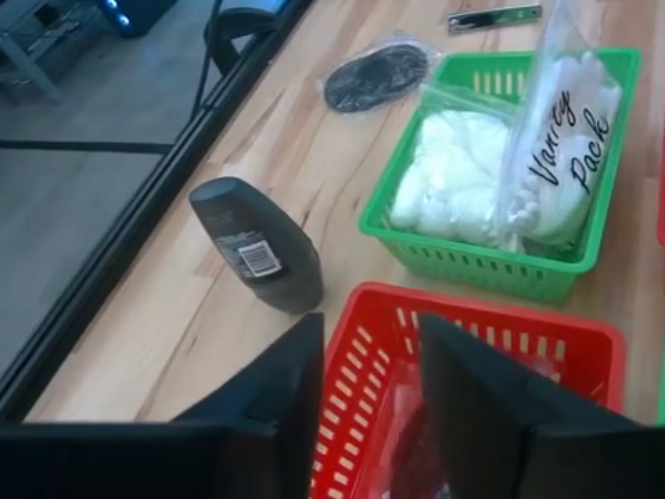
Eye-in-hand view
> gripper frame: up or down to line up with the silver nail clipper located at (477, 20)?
up
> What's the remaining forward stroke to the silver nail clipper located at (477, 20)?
36.3 cm
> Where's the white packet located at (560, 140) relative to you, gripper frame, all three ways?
right 9.0 cm, then up 3.5 cm, then forward 11.1 cm
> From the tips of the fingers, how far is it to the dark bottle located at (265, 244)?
13.3 cm
